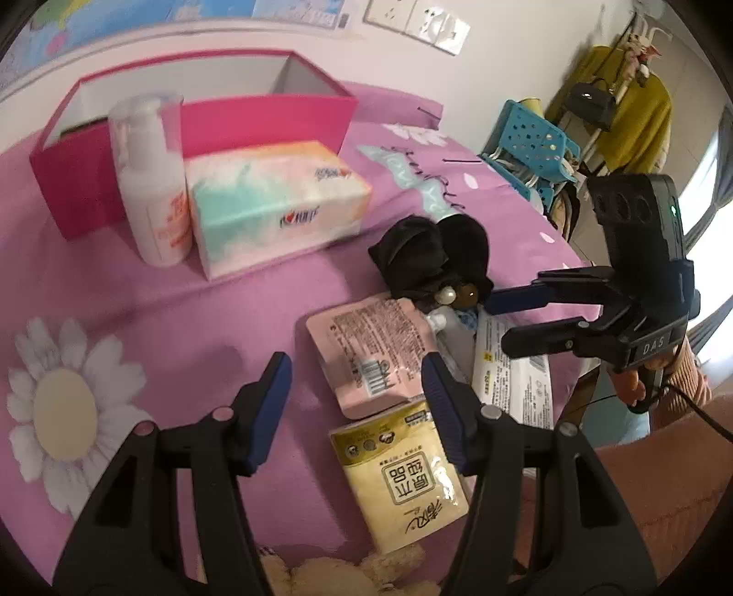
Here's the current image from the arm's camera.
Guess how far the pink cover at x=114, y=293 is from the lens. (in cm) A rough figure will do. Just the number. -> 14
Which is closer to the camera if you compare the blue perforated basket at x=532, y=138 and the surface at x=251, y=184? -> surface at x=251, y=184
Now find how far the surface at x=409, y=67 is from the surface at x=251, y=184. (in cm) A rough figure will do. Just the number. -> 48
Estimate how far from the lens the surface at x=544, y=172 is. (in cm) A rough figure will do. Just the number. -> 66
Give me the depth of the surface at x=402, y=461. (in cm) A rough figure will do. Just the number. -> 12
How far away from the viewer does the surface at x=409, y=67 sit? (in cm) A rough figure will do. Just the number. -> 42
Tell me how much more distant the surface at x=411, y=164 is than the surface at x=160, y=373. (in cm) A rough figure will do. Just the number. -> 23
